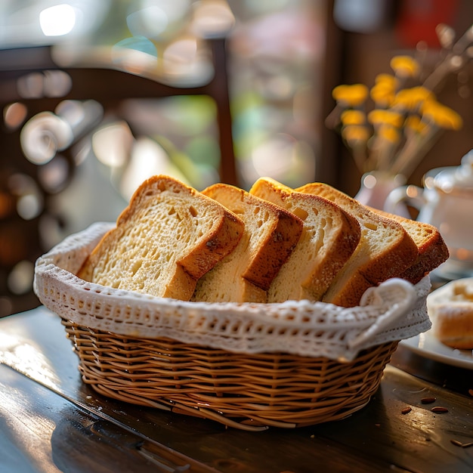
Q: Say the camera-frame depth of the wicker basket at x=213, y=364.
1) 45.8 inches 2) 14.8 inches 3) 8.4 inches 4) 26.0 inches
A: 4
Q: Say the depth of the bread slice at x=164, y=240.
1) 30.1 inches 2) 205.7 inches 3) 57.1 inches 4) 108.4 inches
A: 1
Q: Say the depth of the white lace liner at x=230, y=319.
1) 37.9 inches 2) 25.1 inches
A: 2
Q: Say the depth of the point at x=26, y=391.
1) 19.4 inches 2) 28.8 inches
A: 2
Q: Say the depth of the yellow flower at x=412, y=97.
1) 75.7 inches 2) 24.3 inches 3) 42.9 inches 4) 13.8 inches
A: 3
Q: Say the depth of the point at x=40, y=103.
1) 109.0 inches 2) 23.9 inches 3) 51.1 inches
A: 3
